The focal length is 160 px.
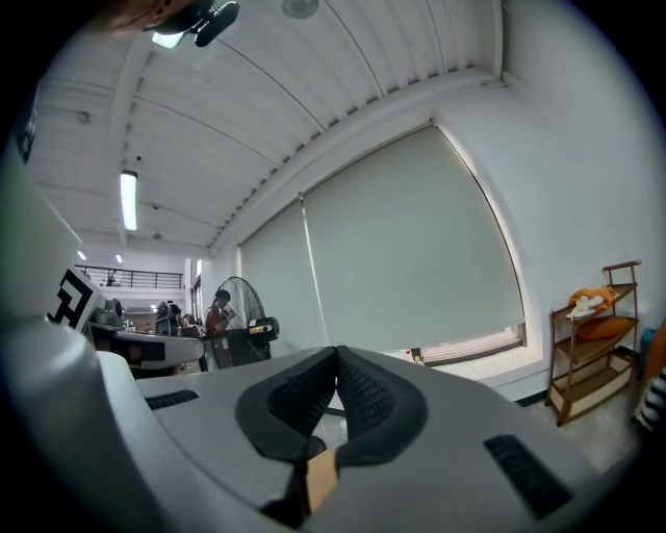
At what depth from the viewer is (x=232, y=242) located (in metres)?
3.112

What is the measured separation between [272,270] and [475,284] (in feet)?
8.546

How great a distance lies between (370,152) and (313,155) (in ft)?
2.385

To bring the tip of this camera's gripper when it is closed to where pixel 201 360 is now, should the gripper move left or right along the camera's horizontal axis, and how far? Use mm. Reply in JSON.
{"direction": "left", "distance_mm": 1201}

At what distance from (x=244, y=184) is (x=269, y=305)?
202.7 centimetres

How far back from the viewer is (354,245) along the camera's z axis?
170.8cm

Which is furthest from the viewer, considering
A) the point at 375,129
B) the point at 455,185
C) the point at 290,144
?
the point at 290,144

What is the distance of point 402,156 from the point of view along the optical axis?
1465mm

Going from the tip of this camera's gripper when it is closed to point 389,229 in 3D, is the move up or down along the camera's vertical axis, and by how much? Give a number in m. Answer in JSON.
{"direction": "up", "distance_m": 0.429}

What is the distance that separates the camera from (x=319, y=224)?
1.991 meters

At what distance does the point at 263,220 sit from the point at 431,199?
2.576 m

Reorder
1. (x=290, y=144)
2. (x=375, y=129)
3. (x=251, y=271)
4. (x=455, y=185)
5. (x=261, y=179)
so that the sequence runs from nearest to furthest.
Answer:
(x=455, y=185), (x=375, y=129), (x=290, y=144), (x=261, y=179), (x=251, y=271)

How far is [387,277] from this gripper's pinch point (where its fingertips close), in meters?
1.478

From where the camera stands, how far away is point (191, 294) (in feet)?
20.077

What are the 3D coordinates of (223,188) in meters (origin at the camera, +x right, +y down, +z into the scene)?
(-1.819, -1.274, 2.097)

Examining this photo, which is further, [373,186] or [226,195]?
[226,195]

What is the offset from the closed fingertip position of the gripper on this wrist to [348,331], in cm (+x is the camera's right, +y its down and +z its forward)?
(15.5, 66.3, 155.8)

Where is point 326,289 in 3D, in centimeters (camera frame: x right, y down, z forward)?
(-10.1, 27.5, 185.9)

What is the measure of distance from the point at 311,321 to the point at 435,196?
1.975 m

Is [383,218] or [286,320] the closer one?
[383,218]

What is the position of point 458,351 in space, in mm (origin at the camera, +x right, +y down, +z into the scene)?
(1182, 808, 1167)

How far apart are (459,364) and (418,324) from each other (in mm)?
580

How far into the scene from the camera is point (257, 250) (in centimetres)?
274.5

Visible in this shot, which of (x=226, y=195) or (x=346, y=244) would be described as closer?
(x=346, y=244)

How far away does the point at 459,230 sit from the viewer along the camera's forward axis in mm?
1161

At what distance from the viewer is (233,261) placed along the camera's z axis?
9.940 ft

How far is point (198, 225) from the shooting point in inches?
105.24
